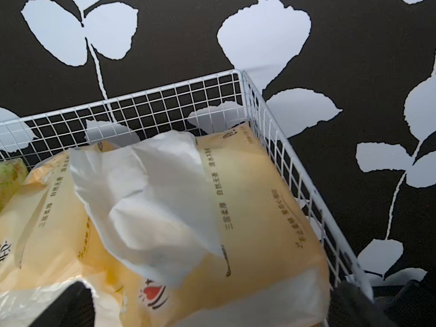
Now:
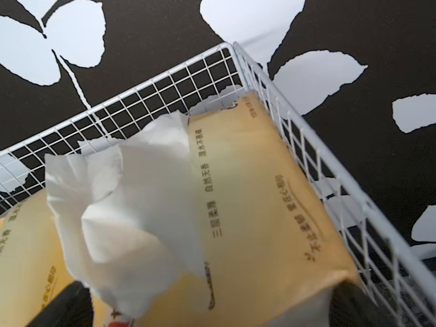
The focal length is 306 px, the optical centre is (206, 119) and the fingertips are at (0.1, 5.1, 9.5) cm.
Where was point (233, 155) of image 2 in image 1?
[237, 169]
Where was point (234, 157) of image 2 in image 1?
[237, 171]
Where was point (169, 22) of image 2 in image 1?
[190, 38]
